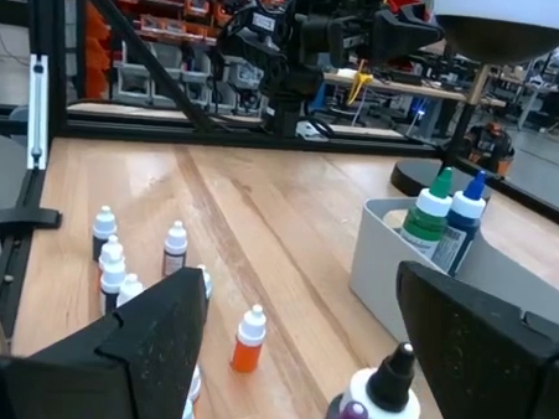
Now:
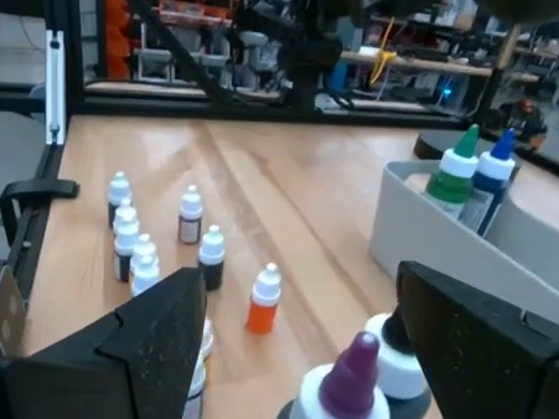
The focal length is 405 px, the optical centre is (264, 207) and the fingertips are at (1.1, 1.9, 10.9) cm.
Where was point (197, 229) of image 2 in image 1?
[182, 264]
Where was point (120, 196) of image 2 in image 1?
[106, 230]
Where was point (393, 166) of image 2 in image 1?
[372, 204]
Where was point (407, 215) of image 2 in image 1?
[384, 251]
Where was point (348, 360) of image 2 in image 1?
out of view
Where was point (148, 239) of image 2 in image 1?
[135, 279]
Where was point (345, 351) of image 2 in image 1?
[335, 416]
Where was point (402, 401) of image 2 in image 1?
out of view
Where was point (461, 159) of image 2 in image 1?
[436, 199]
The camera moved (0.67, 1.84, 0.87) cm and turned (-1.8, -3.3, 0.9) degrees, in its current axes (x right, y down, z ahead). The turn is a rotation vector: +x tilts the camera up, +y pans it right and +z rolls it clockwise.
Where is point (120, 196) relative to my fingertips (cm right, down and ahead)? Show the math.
Match in image 1: (106, 230)
Lens distortion: small
Without the rotation = (106, 230) rotated by (1.8, 3.3, -0.9) degrees = (133, 219)
Disparity in y = 219 - 196 = 23 px
Pixels from centre = 219 - 207 = 12 px
Depth = (focal length * move down - pixels from centre * move ahead) / disparity = (405 * 1.84 - 12 * 0.87) / 23 = (745.2 - 10.44) / 23 = 734.76 / 23 = 31.9 cm
Right of the camera = (x - centre x) * depth / focal length = (120 - 264) * 31.9 / 405 = -11.3 cm
Down from the camera = (y - centre y) * depth / focal length = (196 - 207) * 31.9 / 405 = -0.9 cm
Offset = (right, down, depth) - fingertips = (-11.3, -0.9, 31.9) - (1.1, 1.9, 10.9) = (-12.4, -2.8, 21.0) cm
Would the fingertips close on that exact spot? no
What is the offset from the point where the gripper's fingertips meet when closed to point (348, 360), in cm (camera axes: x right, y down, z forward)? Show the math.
Match in image 1: out of view, so can't triangulate
Depth: about 10.7 cm
Right of the camera = (x - centre x) * depth / focal length = (348 - 264) * 10.7 / 405 = 2.2 cm
Down from the camera = (y - centre y) * depth / focal length = (360 - 207) * 10.7 / 405 = 4.0 cm
Offset = (right, down, depth) - fingertips = (2.2, 4.0, 10.7) - (1.1, 1.9, 10.9) = (1.1, 2.1, -0.2) cm
Would the fingertips close on that exact spot? no
